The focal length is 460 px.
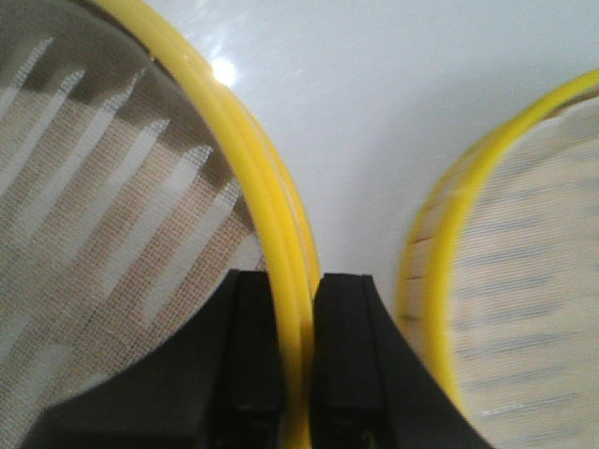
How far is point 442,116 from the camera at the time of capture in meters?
0.26

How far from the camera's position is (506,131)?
0.19m

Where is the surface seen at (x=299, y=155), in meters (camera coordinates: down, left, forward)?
(-0.027, 0.000, 0.259)

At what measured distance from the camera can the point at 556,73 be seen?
0.865ft

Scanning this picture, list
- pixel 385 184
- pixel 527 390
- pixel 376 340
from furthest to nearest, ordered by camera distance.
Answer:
pixel 385 184
pixel 527 390
pixel 376 340

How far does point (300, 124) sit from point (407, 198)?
7.3 centimetres

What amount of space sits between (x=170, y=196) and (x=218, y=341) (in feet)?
0.36

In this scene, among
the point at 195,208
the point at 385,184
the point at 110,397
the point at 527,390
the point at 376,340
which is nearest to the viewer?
the point at 110,397

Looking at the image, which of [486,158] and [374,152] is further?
[374,152]

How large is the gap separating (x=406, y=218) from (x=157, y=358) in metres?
0.20

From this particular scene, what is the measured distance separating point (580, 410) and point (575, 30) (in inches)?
8.08

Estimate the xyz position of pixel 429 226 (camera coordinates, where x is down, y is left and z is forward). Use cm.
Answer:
(1.1, -5.8, 20.9)

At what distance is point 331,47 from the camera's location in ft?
0.89

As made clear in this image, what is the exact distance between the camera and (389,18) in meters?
0.27

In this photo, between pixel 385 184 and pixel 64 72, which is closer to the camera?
pixel 64 72

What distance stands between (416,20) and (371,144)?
8.1cm

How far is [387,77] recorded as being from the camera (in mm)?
267

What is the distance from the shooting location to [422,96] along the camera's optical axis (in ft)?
0.87

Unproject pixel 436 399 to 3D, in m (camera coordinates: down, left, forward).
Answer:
(0.031, -0.022, 0.074)

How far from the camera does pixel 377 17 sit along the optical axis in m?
0.27

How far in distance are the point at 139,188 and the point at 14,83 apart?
67mm

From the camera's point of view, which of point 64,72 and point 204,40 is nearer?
point 64,72

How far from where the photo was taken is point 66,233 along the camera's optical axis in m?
0.19
